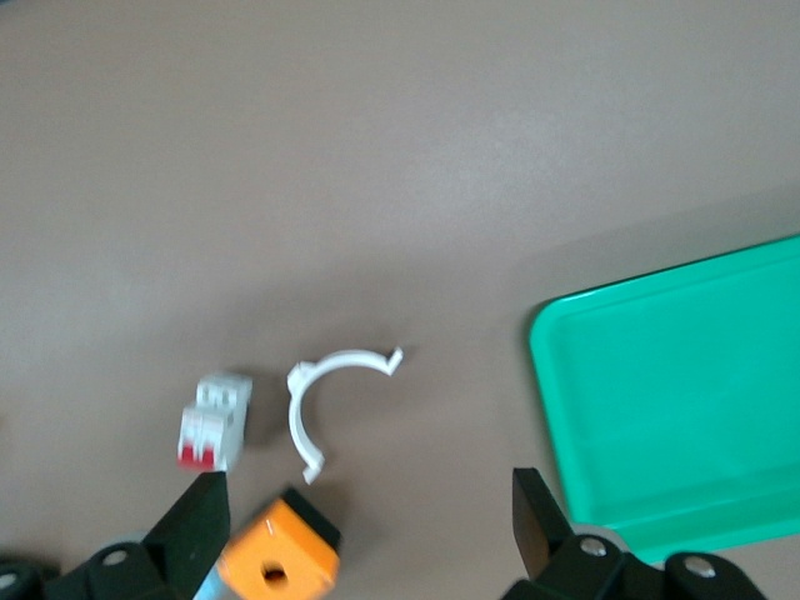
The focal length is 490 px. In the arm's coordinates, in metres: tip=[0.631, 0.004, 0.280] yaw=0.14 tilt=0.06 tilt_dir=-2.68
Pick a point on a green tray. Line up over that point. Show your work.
Green tray: at (668, 369)
Going straight down, the gripper lands at: (406, 325)
Gap right in the picture ≈ 0.240 m
Gap up in the picture ≈ -0.043 m
Picture right, in the arm's axes = (cos(yaw), sin(yaw)) = (cos(0.14), sin(0.14)) = (0.990, 0.140)
Picture up, in the arm's axes = (-sin(yaw), cos(yaw)) = (-0.140, 0.990)
Move = gap right × picture right + gap up × picture up = 0.240 × (0.990, 0.140) + (-0.043) × (-0.140, 0.990) = (0.244, -0.009) m
New position = tip + move = (0.631, 0.004) + (0.244, -0.009) = (0.875, -0.005) m
Length of the move = √(0.244² + (-0.009)²) = 0.244 m
Lined up before moving (within 0.02 m)? 0.244 ≥ 0.02, so no
